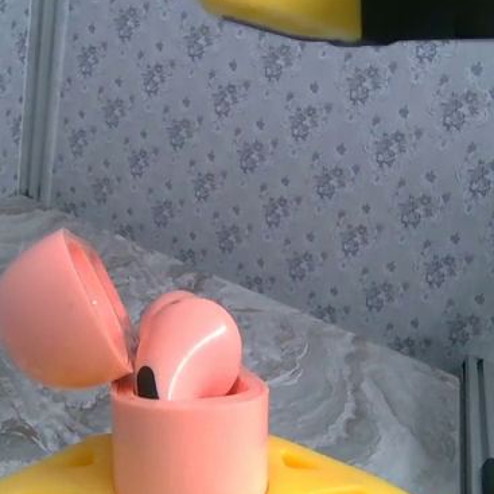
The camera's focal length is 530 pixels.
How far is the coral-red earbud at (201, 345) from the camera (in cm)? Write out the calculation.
Real size ~ 1.4 cm
Edge pixels: (137, 345), (241, 345)
Size in the image = 241 - 137 = 104 px
Depth = focal length * real size / size in the image = 530 * 1.4 / 104 = 7.1 cm
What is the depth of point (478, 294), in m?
0.67
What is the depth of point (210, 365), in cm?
6.8
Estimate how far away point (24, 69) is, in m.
0.82
